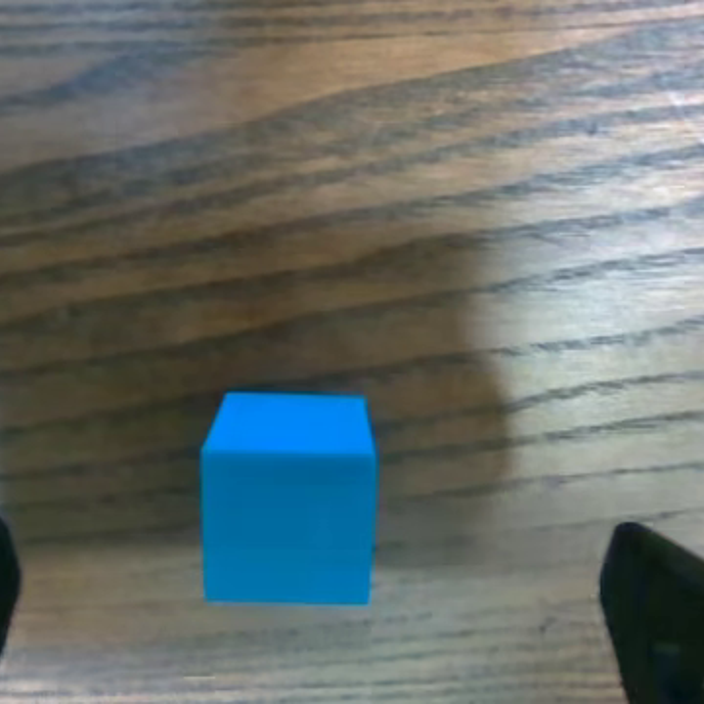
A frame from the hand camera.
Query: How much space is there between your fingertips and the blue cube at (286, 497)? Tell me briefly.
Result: About 1.2 cm straight-line.
